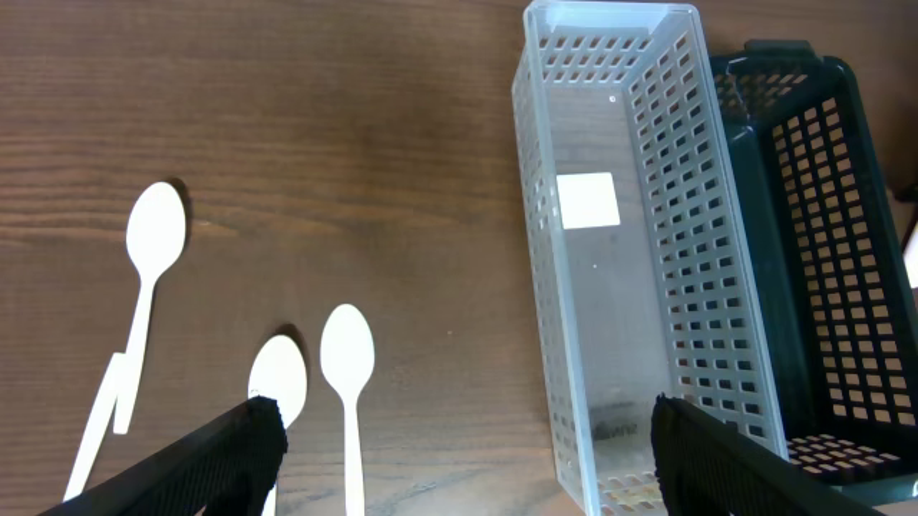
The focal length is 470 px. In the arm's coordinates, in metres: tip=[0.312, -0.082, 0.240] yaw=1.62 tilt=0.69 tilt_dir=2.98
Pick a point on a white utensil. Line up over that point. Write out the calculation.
White utensil: at (278, 367)
Where the gripper would land: (401, 376)
Offset right in the image ≈ -0.084 m
Offset up in the image ≈ 0.006 m
Image right, in the arm's axes = (cos(yaw), sin(yaw)) = (cos(1.62), sin(1.62)) = (-0.049, 0.999)
Image up, in the arm's axes = (-sin(yaw), cos(yaw)) = (-0.999, -0.049)
Move = offset right × image right + offset up × image up = -0.084 × (-0.049, 0.999) + 0.006 × (-0.999, -0.049) = (-0.002, -0.084) m
New position = tip + move = (0.312, -0.082) + (-0.002, -0.084) = (0.310, -0.166) m
Length of the move = √((-0.002)² + (-0.084)²) = 0.084 m
Lined up to begin with (within 0.02 m)? 0.084 ≥ 0.02, so no
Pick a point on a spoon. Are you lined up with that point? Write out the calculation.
Spoon: at (349, 357)
Where the gripper would land: (401, 376)
Offset right in the image ≈ -0.037 m
Offset up in the image ≈ 0.013 m
Image right, in the arm's axes = (cos(yaw), sin(yaw)) = (cos(1.62), sin(1.62)) = (-0.049, 0.999)
Image up, in the arm's axes = (-sin(yaw), cos(yaw)) = (-0.999, -0.049)
Move = offset right × image right + offset up × image up = -0.037 × (-0.049, 0.999) + 0.013 × (-0.999, -0.049) = (-0.011, -0.038) m
New position = tip + move = (0.312, -0.082) + (-0.011, -0.038) = (0.301, -0.120) m
Length of the move = √((-0.011)² + (-0.038)²) = 0.040 m
Lined up (within 0.02 m)? 0.040 ≥ 0.02, so no
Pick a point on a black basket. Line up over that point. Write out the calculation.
Black basket: at (836, 301)
Where the gripper would land: (401, 376)
Offset right in the image ≈ 0.326 m
Offset up in the image ≈ 0.057 m
Image right, in the arm's axes = (cos(yaw), sin(yaw)) = (cos(1.62), sin(1.62)) = (-0.049, 0.999)
Image up, in the arm's axes = (-sin(yaw), cos(yaw)) = (-0.999, -0.049)
Move = offset right × image right + offset up × image up = 0.326 × (-0.049, 0.999) + 0.057 × (-0.999, -0.049) = (-0.073, 0.323) m
New position = tip + move = (0.312, -0.082) + (-0.073, 0.323) = (0.239, 0.241) m
Length of the move = √((-0.073)² + 0.323²) = 0.331 m
Lined up to begin with (within 0.02 m)? 0.331 ≥ 0.02, so no
